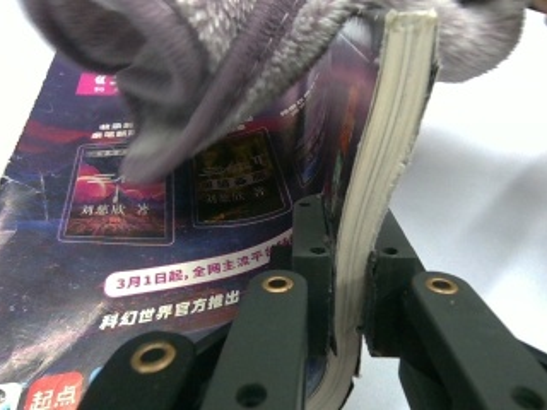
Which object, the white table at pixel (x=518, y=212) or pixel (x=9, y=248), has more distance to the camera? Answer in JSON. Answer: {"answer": "white table at pixel (x=518, y=212)"}
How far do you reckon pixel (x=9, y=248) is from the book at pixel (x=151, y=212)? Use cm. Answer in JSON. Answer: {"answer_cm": 5.4}
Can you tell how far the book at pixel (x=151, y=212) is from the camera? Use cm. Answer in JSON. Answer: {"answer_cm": 16.6}
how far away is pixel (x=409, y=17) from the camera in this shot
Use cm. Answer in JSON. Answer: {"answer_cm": 5.9}
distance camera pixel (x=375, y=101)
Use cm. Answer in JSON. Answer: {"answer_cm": 6.6}
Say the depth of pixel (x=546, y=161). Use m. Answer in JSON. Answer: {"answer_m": 0.210}
